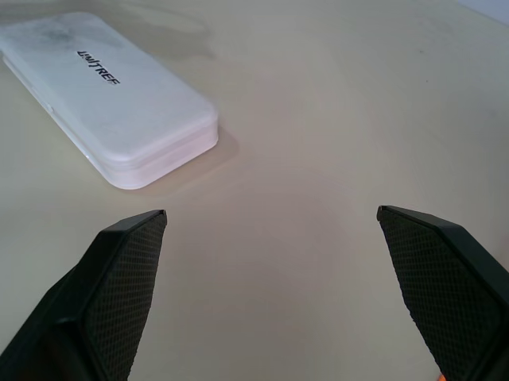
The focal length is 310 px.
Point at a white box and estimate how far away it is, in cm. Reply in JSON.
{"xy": [135, 119], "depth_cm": 17.9}
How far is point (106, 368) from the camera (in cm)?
6.1
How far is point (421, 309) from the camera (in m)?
0.077
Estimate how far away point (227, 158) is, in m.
0.220
